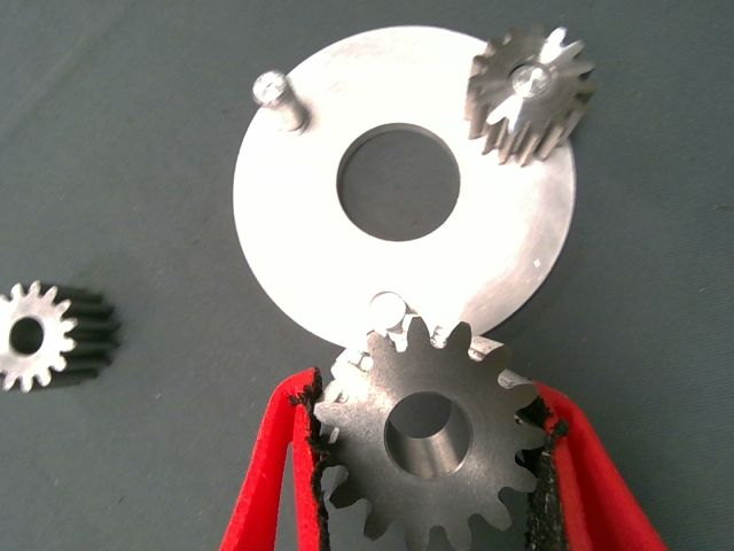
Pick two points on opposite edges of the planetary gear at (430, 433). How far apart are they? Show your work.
Physical span ≈ 3.7 cm
Opposite edges: (413, 316), (444, 530)
Span in the image = √((444 - 413)² + (530 - 316)²) = 216 px
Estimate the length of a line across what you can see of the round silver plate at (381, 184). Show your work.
Physical span ≈ 13.0 cm
Opposite edges: (234, 198), (572, 168)
Span in the image = √((572 - 234)² + (198 - 168)²) = 339 px
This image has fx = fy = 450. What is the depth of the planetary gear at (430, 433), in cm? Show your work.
Depth = focal length · physical span / span in the image = 450 · 3.7 / 216 = 7.7 cm
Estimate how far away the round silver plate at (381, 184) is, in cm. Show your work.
Depth = focal length · physical span / span in the image = 450 · 13.0 / 339 = 17.3 cm
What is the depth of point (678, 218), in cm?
16.7
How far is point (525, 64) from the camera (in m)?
0.146
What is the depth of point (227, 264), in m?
0.183
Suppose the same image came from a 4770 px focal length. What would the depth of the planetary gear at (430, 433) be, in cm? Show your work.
Depth = focal length · physical span / span in the image = 4770 · 3.7 / 216 = 81.7 cm
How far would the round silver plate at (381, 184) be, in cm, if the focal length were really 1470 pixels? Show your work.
Depth = focal length · physical span / span in the image = 1470 · 13.0 / 339 = 56.4 cm
